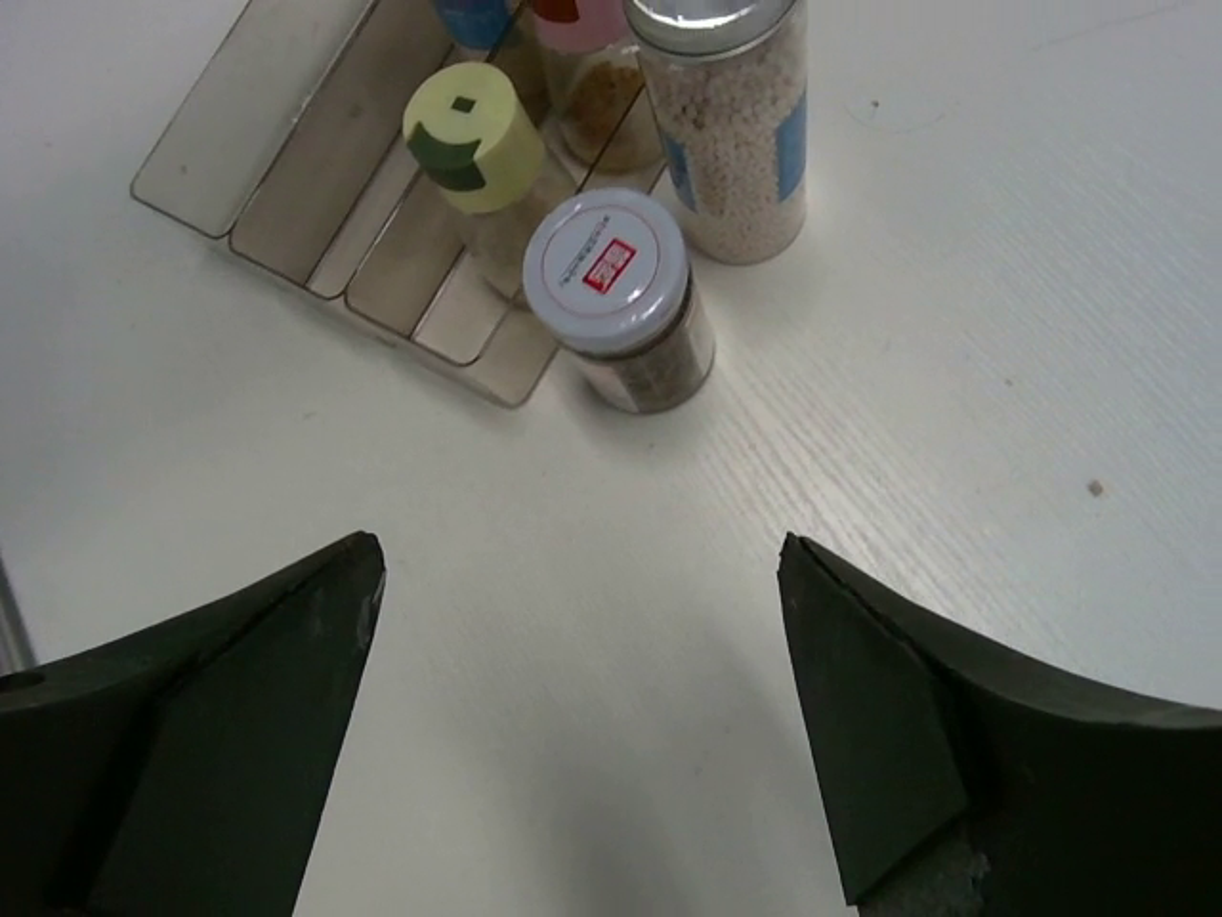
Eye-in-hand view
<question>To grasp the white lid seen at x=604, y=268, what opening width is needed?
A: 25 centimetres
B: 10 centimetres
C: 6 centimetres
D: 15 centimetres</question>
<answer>C</answer>
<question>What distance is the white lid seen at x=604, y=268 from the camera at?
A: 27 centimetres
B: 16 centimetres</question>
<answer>A</answer>
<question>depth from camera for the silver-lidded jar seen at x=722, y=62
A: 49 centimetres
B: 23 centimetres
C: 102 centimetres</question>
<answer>B</answer>
